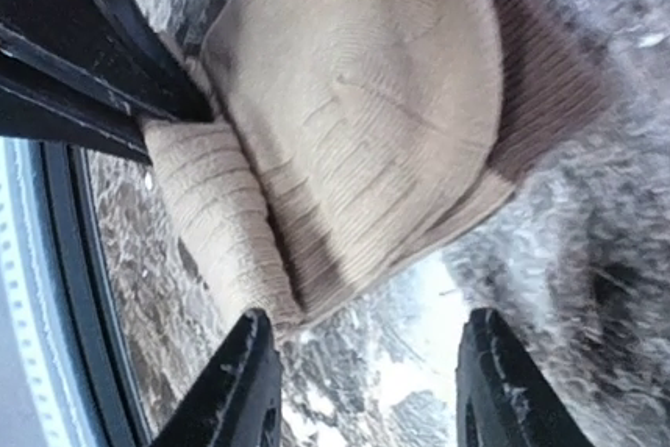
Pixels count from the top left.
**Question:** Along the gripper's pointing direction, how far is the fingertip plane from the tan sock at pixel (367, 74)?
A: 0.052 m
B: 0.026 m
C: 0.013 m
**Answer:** A

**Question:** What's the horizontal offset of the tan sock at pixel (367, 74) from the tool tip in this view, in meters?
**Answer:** left by 0.002 m

